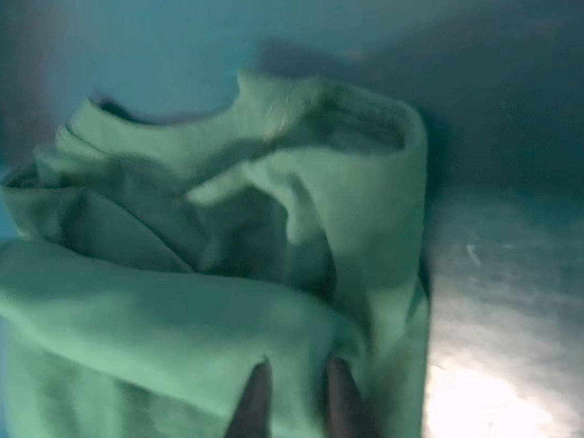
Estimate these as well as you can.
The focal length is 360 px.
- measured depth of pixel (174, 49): 17.9 centimeters
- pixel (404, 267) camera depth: 12.4 centimeters
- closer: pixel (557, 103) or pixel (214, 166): pixel (557, 103)
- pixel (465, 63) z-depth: 11.5 centimeters
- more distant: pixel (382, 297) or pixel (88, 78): pixel (88, 78)
